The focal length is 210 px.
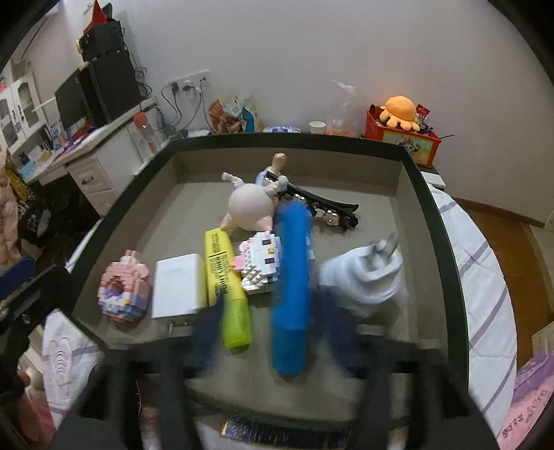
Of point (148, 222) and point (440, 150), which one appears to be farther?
point (440, 150)

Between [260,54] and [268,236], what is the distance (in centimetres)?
100.7

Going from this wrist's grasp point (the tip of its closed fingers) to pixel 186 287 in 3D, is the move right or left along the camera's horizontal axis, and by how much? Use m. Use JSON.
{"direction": "left", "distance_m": 0.063}

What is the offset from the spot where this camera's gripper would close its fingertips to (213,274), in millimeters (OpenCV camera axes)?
(-46, -8, 26)

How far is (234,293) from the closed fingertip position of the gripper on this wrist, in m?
0.032

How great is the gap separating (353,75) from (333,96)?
0.495ft

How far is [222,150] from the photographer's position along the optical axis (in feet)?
0.768

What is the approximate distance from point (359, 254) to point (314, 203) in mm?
86

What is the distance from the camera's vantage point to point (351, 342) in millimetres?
70

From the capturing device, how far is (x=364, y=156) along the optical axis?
0.200 meters

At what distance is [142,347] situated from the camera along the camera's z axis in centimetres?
6.2

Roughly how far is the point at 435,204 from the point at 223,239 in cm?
17.5

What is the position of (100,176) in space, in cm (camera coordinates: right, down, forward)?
(-78.3, -27.6, 70.8)

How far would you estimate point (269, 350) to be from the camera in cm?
13.0

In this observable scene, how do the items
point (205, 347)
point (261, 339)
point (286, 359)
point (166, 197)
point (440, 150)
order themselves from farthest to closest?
1. point (440, 150)
2. point (166, 197)
3. point (261, 339)
4. point (286, 359)
5. point (205, 347)

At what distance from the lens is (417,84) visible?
0.647m

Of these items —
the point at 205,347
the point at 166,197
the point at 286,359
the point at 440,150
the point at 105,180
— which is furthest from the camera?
the point at 440,150

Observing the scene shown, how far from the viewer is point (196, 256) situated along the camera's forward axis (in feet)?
0.519

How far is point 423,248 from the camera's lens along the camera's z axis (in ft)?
0.450

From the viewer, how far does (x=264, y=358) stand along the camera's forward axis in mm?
127

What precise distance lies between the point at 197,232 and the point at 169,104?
116.5cm

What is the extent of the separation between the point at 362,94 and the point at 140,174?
40.15 inches

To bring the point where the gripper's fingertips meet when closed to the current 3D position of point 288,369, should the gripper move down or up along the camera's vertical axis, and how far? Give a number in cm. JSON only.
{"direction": "down", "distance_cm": 4.0}

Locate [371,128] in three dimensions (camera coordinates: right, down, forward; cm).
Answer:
(44.1, -48.8, 79.6)

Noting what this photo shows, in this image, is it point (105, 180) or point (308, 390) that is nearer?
point (308, 390)

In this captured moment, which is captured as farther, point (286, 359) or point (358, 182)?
point (358, 182)

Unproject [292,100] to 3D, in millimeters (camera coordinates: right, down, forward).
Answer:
(93, -666, 884)
